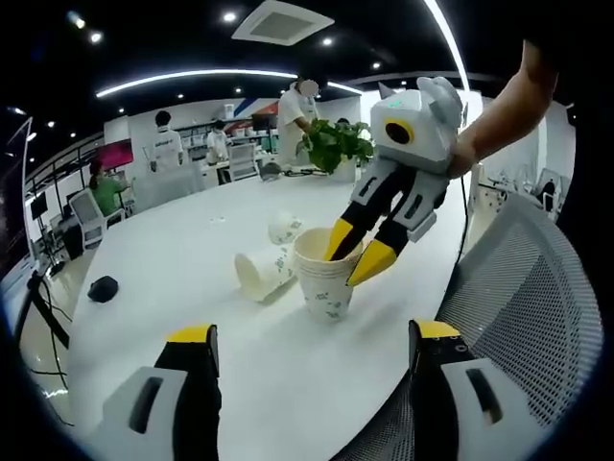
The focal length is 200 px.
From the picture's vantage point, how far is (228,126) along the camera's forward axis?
4611 millimetres

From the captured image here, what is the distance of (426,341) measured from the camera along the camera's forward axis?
7.5 cm

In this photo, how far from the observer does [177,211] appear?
2.429 ft

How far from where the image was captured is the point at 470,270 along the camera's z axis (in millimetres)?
267

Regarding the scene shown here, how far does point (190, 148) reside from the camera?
3.868m

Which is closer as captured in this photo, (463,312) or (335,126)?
(463,312)

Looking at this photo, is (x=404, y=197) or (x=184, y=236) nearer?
(x=404, y=197)

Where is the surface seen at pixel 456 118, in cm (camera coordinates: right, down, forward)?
(12.0, -9.2, 11.8)

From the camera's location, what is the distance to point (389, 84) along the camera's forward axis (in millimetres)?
4393

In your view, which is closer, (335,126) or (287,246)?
(287,246)

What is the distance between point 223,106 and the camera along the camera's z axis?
420.6 cm

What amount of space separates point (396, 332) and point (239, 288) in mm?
244

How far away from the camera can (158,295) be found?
0.919 ft

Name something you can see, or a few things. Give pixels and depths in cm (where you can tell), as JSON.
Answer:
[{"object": "upright paper cup", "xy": [326, 284], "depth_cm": 19.7}, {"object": "potted plant", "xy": [337, 144], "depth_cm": 78.8}, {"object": "grey mesh chair", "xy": [523, 288]}]

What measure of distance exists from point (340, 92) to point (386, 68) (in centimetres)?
191.6

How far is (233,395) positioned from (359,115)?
6698 millimetres

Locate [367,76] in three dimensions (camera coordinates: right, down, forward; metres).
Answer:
(1.524, -4.146, 4.206)

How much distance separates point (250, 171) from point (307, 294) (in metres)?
3.084
